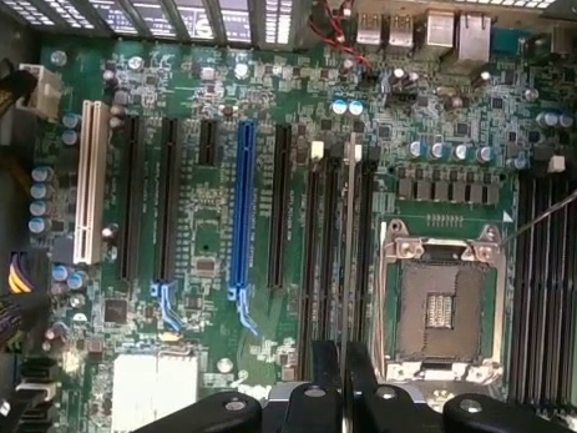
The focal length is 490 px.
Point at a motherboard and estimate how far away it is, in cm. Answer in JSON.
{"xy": [237, 207], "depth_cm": 26.7}
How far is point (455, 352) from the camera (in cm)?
28.3
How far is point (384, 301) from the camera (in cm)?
28.1
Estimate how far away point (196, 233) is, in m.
0.275
